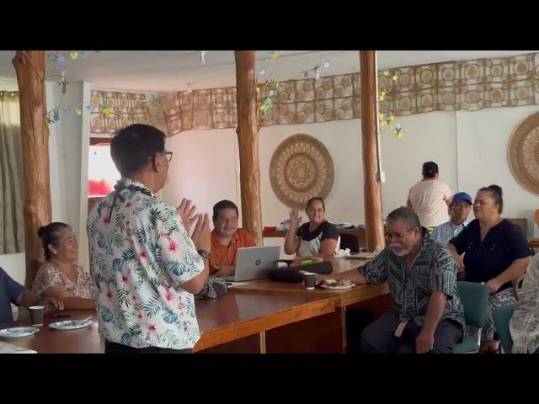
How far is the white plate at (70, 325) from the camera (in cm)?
350.2
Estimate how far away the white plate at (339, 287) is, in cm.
444.9
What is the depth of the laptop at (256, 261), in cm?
490.2
